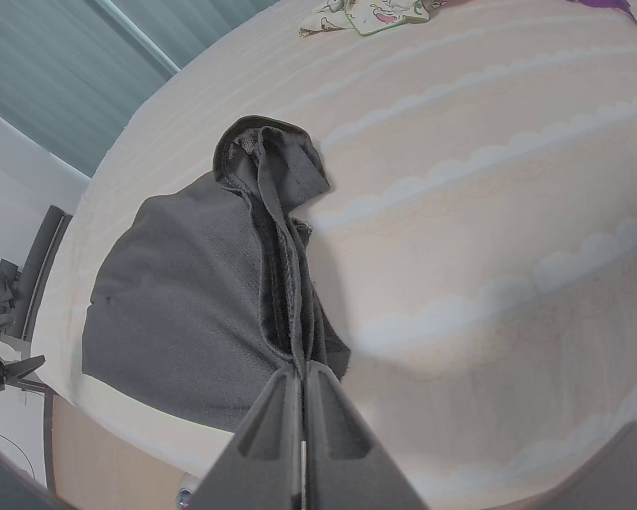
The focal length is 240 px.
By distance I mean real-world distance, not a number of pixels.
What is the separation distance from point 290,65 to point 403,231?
307mm

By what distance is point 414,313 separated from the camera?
109 millimetres

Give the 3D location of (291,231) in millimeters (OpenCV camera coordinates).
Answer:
(-15, -13, 132)

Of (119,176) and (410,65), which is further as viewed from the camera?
(119,176)

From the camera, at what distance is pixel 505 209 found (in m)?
0.107

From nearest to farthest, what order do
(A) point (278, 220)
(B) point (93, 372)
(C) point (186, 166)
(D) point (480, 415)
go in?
(D) point (480, 415), (A) point (278, 220), (B) point (93, 372), (C) point (186, 166)

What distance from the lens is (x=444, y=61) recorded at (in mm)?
163

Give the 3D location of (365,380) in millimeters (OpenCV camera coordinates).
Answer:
(23, 59, 106)

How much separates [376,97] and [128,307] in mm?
298

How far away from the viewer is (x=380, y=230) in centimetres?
13.4

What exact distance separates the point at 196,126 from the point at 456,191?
15.80 inches

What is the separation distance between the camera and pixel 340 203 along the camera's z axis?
0.152m

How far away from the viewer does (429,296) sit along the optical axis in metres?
0.109

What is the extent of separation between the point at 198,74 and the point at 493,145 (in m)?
0.827

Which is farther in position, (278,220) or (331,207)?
(331,207)

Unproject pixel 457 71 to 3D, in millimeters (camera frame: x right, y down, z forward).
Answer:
(121, -151, 153)

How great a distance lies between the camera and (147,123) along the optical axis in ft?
2.043

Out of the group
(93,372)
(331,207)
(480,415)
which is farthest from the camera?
(93,372)

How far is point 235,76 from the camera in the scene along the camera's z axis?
14.67 inches

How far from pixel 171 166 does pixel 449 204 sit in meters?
0.375

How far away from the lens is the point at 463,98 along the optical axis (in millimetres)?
142

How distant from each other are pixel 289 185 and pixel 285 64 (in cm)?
27.4

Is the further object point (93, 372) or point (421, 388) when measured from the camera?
point (93, 372)
